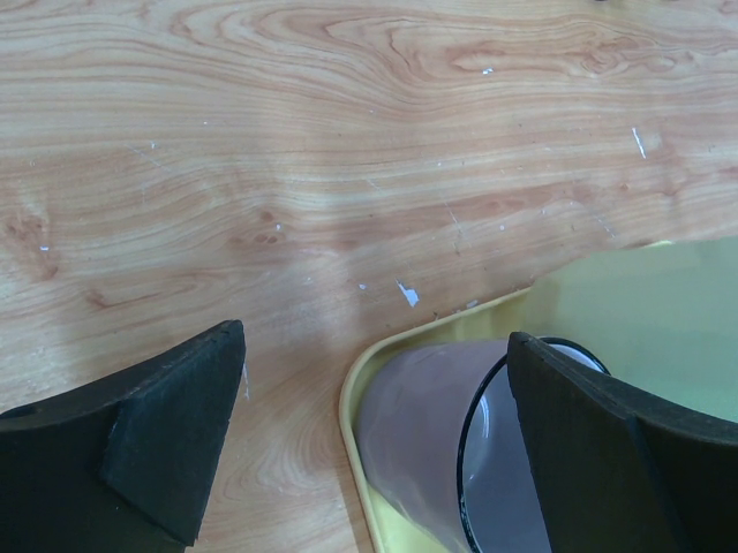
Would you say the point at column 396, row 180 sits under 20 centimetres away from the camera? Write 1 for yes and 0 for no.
0
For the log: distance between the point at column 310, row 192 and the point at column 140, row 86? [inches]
Roughly 3.4 inches in a straight line.
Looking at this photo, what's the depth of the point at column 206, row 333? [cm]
Its depth is about 12.9 centimetres.
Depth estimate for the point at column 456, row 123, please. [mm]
Close to 271 millimetres.
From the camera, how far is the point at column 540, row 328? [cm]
Somewhere near 25.3 centimetres.
